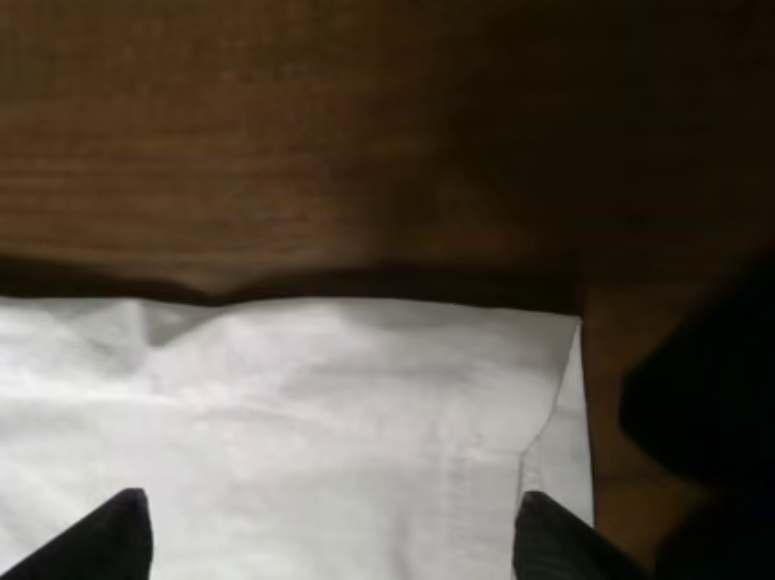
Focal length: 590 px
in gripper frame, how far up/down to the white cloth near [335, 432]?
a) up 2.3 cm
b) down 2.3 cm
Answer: b)
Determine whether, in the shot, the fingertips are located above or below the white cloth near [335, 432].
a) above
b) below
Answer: b)
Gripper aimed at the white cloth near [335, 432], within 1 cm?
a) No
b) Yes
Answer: a)
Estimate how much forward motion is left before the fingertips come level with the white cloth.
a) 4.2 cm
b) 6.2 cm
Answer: b)
